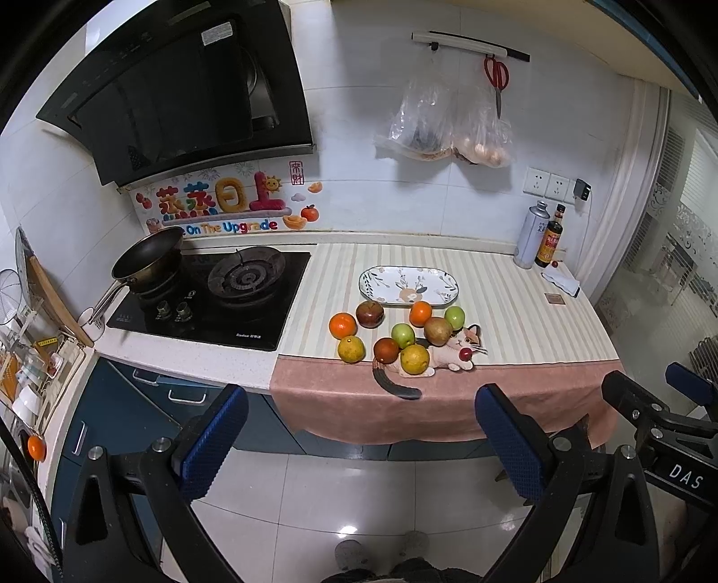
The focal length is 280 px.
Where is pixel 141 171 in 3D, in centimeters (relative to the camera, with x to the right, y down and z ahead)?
(-76.9, -46.4, 64.7)

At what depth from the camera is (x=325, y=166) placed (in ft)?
2.475

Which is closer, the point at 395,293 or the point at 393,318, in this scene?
the point at 393,318

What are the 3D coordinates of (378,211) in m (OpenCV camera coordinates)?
(0.058, -0.304, 0.858)

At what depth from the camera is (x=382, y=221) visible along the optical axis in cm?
88.5

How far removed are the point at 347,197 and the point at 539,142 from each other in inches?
25.65

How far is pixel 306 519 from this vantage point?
0.897m

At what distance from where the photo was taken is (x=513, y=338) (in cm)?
63.6

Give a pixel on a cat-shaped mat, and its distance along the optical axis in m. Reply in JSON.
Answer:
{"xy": [453, 354], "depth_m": 0.610}

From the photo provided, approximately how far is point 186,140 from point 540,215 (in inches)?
41.37

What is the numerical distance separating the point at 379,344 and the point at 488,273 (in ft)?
1.603

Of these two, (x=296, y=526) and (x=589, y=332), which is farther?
(x=296, y=526)

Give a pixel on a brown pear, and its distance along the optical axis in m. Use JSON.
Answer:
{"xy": [437, 331], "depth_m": 0.599}

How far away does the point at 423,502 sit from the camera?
94.9 centimetres

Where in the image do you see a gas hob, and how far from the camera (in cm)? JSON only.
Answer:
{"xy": [210, 295], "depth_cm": 75.5}

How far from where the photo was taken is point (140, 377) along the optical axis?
628 mm

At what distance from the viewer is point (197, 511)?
2.798 ft

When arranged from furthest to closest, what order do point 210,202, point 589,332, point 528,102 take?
point 210,202, point 589,332, point 528,102

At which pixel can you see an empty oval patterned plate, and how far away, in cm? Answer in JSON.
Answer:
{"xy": [408, 285], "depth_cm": 77.3}

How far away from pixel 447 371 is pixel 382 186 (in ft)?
1.876

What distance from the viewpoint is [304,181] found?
0.794 meters

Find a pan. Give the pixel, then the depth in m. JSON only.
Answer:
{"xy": [146, 253], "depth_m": 0.793}
